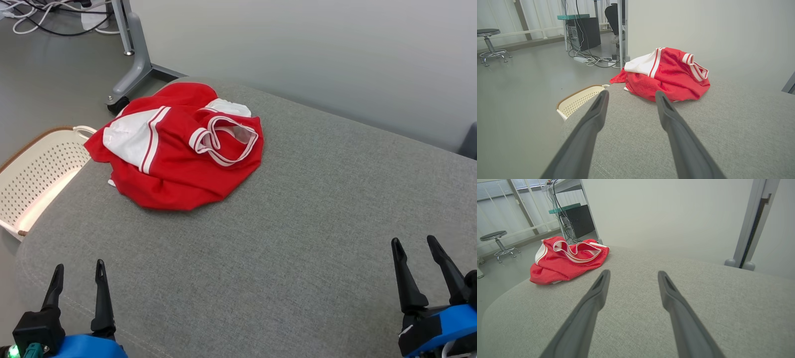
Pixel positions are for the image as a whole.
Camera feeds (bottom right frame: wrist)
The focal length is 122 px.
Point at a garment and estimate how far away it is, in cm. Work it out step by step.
Position in the image: (563, 258)
Edges: (534, 259), (601, 264)
Size in pixels = √((601 - 534)² + (264 - 259)²) = 67 px
Real size ≈ 19.8 cm
Distance from the camera = focal length · real size / size in pixels = 122 · 19.8 / 67 = 36.1 cm
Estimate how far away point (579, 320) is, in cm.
6.2
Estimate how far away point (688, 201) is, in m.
0.535
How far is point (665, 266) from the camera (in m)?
0.350
